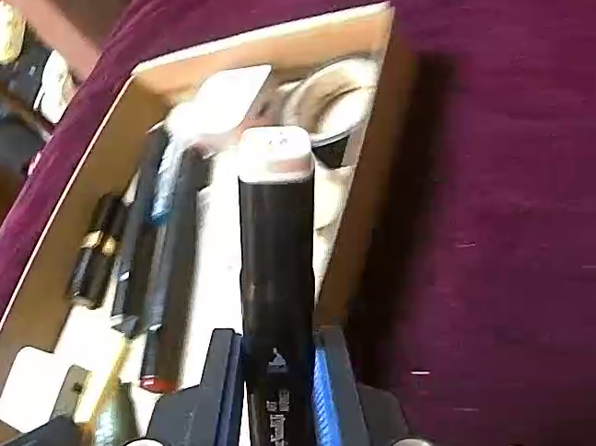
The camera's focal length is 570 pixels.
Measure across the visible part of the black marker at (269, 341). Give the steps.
Real size: about 1.4 cm
Edges: (243, 341), (312, 341)
Apparent size = 312 - 243 = 69 px
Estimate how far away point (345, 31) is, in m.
0.28
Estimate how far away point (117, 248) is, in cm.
33.6
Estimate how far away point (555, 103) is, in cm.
21.7
